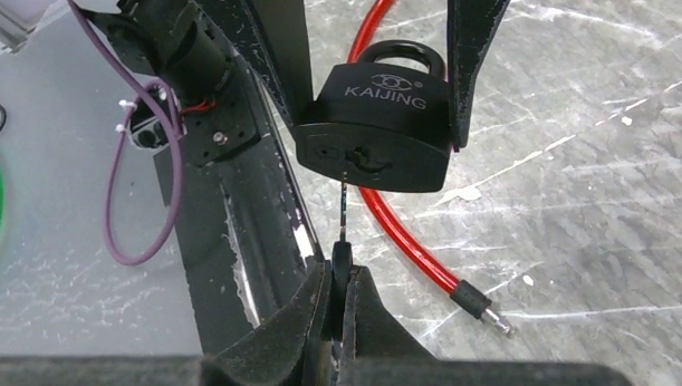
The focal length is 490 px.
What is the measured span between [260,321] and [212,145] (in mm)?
184

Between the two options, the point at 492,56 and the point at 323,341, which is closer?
the point at 323,341

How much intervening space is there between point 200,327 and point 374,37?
0.311 metres

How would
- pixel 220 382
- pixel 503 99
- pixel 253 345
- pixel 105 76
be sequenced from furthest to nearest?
1. pixel 105 76
2. pixel 503 99
3. pixel 253 345
4. pixel 220 382

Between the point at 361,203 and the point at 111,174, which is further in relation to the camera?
the point at 111,174

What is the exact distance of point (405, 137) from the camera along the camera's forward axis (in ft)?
0.552

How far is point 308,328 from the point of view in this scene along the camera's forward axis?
0.301ft

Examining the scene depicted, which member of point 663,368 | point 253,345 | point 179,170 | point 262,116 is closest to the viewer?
point 253,345

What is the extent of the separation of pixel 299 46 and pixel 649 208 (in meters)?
0.277

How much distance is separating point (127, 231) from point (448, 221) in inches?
12.30

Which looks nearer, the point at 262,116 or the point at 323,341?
the point at 323,341

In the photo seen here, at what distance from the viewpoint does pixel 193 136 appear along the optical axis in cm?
49.3

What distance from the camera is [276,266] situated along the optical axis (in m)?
0.410

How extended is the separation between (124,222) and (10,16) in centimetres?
40.3

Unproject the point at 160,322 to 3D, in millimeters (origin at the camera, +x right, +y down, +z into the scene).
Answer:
(-158, 114, 426)

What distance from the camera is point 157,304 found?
43.4cm

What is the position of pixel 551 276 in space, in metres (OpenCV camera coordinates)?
(0.148, 0.058, 0.330)

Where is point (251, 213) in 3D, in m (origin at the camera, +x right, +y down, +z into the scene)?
(-0.080, 0.019, 0.440)

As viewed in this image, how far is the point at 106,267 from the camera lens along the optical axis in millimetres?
473

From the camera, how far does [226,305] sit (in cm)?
40.8

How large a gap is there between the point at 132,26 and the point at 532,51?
0.328 metres

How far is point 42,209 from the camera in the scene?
0.539 meters

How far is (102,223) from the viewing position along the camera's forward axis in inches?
19.66
